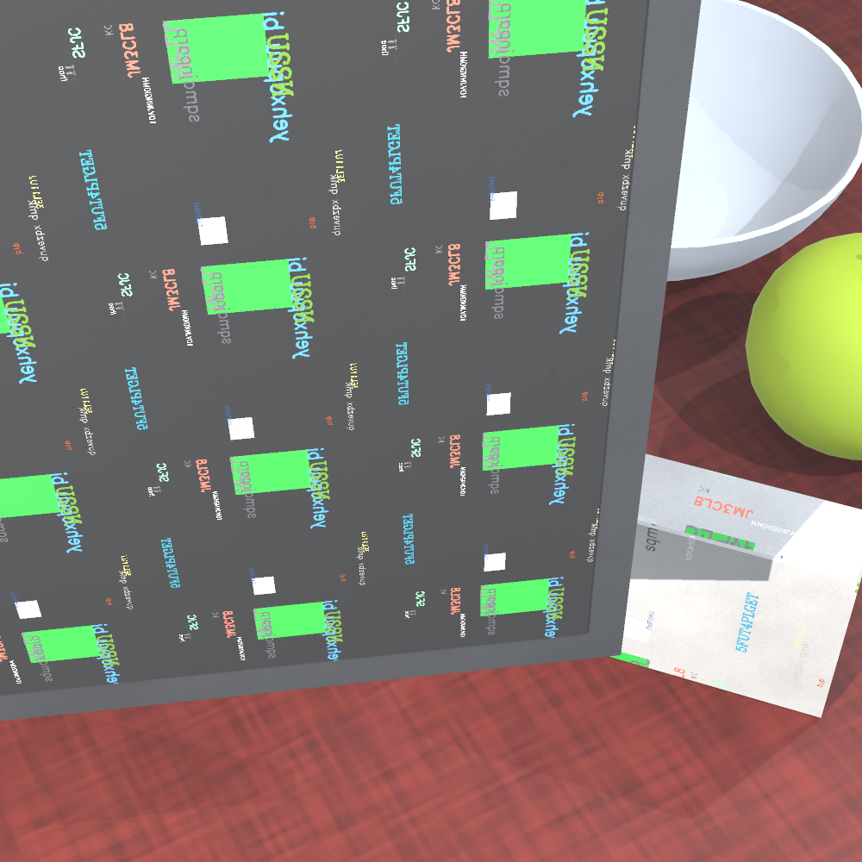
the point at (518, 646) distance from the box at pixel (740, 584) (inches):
4
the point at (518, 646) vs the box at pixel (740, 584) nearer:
point at (518, 646)
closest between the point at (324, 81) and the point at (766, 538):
point at (324, 81)
